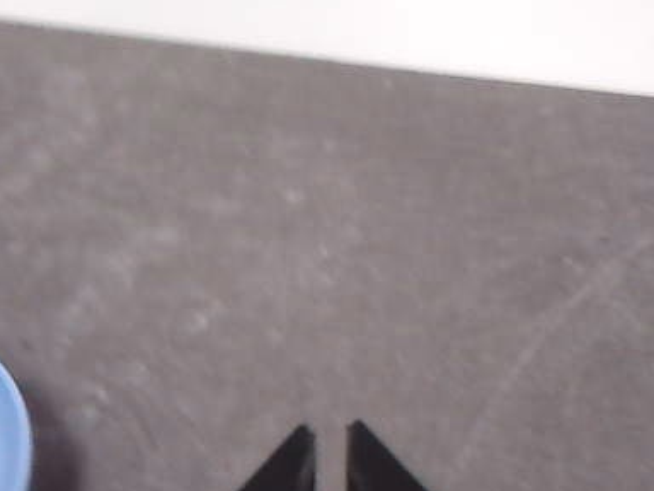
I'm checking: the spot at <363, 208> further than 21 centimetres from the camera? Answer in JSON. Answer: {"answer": true}
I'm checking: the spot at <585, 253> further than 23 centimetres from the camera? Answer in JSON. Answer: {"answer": true}
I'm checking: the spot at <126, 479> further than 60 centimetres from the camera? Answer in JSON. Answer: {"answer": false}
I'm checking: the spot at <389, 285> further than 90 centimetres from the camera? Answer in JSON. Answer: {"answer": false}
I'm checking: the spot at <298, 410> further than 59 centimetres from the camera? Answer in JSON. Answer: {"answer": false}
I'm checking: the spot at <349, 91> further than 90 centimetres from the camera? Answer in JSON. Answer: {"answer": false}
